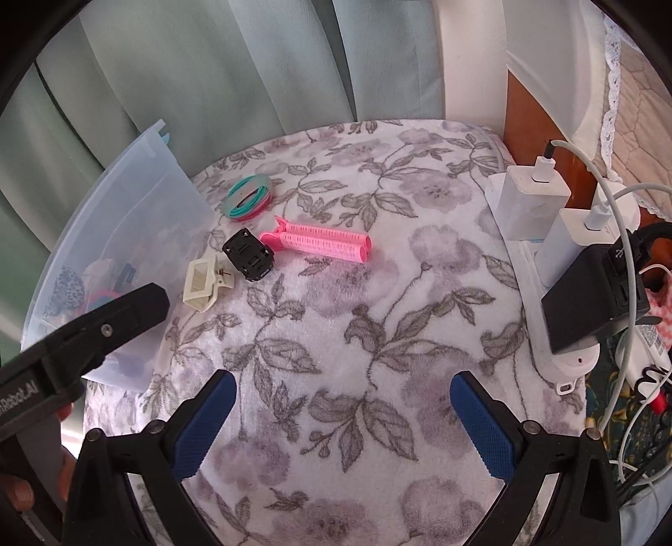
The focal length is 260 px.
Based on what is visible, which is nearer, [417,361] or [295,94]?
[417,361]

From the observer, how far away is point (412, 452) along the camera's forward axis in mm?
136

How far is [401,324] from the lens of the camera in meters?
0.18

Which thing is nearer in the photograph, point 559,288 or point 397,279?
point 559,288

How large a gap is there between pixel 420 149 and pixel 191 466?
1.139ft

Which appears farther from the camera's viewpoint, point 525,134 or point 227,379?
point 525,134

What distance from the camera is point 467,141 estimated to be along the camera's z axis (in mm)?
259

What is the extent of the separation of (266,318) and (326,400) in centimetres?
8.8

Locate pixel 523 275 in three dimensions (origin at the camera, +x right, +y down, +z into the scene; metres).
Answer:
(0.134, -0.015, 0.155)

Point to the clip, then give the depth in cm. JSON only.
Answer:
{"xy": [205, 283], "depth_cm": 22.9}

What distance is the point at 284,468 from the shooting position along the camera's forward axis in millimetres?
150

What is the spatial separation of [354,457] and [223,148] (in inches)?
19.14

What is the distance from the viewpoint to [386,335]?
178 mm

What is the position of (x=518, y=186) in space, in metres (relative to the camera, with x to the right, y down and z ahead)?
(0.107, -0.066, 0.118)

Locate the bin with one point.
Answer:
(117,235)

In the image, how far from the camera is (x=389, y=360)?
6.66 inches

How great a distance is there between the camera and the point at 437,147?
0.27 m

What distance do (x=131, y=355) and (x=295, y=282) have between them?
19.8 centimetres

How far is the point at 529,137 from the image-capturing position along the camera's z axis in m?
0.18
